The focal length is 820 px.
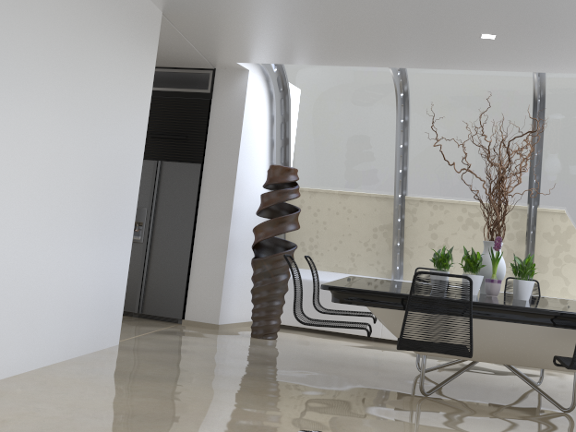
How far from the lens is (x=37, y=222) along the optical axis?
533cm

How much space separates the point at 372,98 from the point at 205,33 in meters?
2.53

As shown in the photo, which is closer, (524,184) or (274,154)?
(524,184)

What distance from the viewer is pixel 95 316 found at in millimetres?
6528

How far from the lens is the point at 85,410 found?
447 cm

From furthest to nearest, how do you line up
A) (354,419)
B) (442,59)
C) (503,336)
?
(442,59) → (503,336) → (354,419)

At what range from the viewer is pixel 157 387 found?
5.33m

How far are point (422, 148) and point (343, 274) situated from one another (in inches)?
70.8

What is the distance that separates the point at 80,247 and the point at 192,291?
326cm

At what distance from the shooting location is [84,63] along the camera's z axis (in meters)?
5.75

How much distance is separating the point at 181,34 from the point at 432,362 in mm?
4036

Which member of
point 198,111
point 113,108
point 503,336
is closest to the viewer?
point 503,336

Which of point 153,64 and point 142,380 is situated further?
point 153,64

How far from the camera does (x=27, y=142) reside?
5.07 metres

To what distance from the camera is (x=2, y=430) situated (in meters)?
3.89

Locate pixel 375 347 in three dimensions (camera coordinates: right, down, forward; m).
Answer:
(0.95, 1.42, 8.88)

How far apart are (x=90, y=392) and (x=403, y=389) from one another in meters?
2.40

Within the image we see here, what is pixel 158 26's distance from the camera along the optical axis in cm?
719

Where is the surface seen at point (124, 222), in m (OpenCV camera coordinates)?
(-1.35, 0.05, 6.92)

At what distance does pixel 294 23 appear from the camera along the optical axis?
7063mm

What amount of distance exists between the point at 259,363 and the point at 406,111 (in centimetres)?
391

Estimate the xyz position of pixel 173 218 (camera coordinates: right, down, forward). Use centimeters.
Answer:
(-129, 2, 940)

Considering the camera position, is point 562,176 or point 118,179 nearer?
point 118,179
